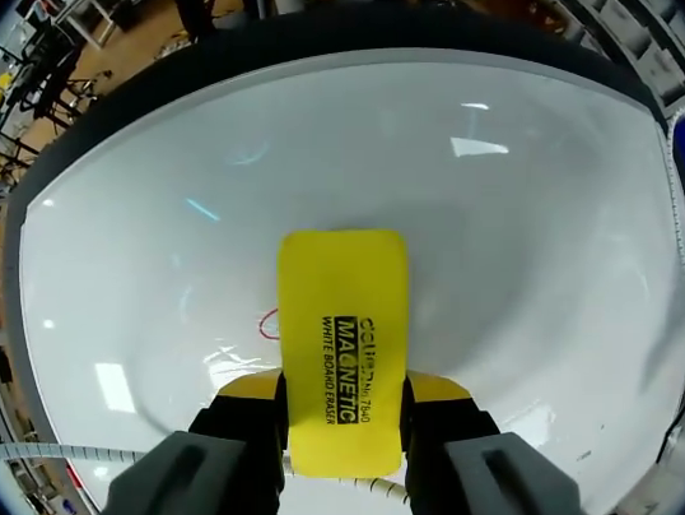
Let me know the depth of the yellow eraser at 344,342. Round it. Spell it out. ten centimetres
Does the spot at pixel 522,287 sit beyond the 6 centimetres mark from the camera? yes
I'm trying to tell which is farther from the camera, the spot at pixel 455,295 or the spot at pixel 395,357. the spot at pixel 455,295
